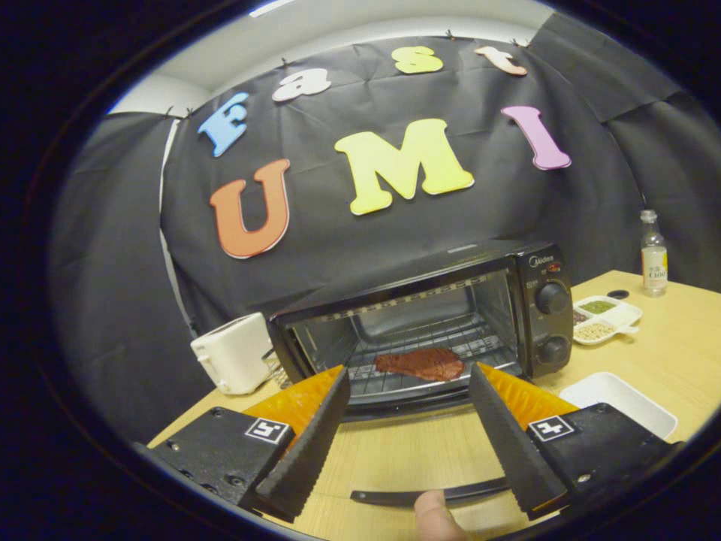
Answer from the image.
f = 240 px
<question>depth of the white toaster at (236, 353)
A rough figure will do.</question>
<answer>Around 43 cm.</answer>
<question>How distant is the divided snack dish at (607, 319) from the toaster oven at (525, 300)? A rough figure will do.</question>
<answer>Estimated: 24 cm.</answer>
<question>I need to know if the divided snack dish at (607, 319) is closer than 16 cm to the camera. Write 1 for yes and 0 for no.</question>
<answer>0</answer>
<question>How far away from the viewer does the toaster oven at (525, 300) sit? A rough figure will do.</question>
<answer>Depth: 19 cm.</answer>
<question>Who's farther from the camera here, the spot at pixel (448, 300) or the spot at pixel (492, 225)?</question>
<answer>The spot at pixel (492, 225), by depth.</answer>
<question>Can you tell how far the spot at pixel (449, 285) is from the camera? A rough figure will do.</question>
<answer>The depth is 22 cm.</answer>
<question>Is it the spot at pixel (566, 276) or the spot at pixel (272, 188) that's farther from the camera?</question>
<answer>The spot at pixel (272, 188), it's more distant.</answer>
